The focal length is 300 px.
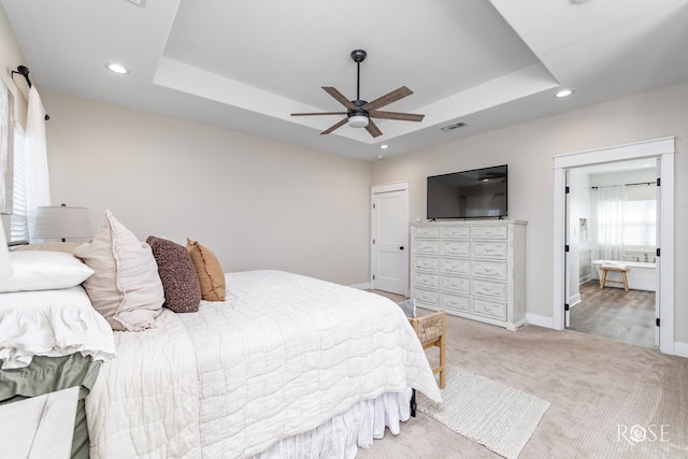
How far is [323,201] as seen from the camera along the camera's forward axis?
201 inches

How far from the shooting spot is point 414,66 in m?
3.01

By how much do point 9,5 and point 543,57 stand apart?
12.2ft

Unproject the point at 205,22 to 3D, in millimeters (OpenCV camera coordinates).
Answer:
(-1101, -1653, 2391)

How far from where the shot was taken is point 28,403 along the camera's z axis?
768 mm

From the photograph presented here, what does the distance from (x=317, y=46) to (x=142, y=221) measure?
8.79 ft

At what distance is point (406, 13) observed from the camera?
90.3 inches

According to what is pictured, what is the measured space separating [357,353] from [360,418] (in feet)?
1.23

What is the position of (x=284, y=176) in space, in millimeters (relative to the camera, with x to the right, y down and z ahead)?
(-915, -808, 4602)

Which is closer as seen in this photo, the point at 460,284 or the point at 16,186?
the point at 16,186

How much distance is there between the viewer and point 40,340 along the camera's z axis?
0.94 meters

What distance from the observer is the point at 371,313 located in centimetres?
179

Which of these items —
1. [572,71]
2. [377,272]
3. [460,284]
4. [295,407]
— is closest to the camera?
[295,407]

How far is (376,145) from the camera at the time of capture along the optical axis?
480cm

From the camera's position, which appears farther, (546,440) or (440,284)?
(440,284)

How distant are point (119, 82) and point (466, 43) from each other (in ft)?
10.4

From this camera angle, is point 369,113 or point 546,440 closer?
point 546,440

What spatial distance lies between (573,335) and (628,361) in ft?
2.17

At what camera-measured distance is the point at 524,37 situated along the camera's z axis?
2201 mm

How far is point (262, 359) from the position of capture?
134 cm

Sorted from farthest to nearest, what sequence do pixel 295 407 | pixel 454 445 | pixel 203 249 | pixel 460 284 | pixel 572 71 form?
pixel 460 284 > pixel 572 71 > pixel 203 249 > pixel 454 445 > pixel 295 407

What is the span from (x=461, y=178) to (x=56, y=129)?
15.6 feet

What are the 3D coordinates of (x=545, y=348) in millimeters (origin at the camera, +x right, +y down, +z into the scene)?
(2019, 1195, 3006)
